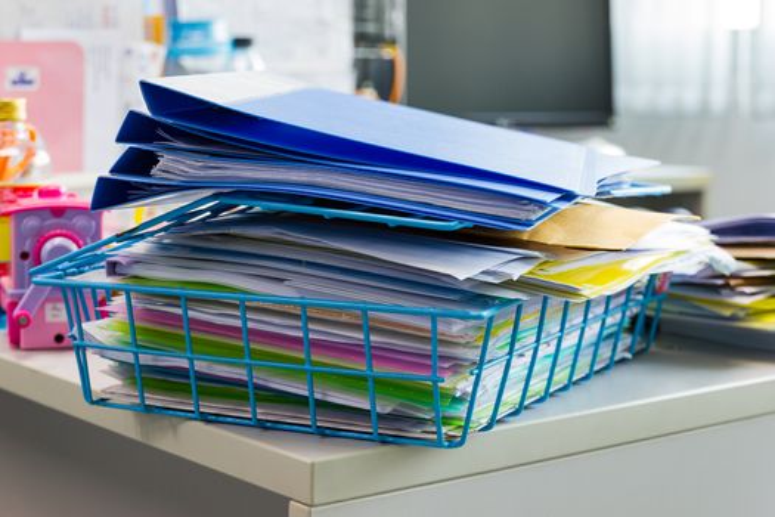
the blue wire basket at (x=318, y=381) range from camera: 1100 millimetres.
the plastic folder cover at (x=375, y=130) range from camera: 1146 millimetres.
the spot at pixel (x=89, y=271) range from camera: 1232 millimetres.
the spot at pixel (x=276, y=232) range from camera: 1121 millimetres.
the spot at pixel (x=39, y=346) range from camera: 1362 millimetres.
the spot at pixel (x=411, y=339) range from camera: 1077 millimetres.
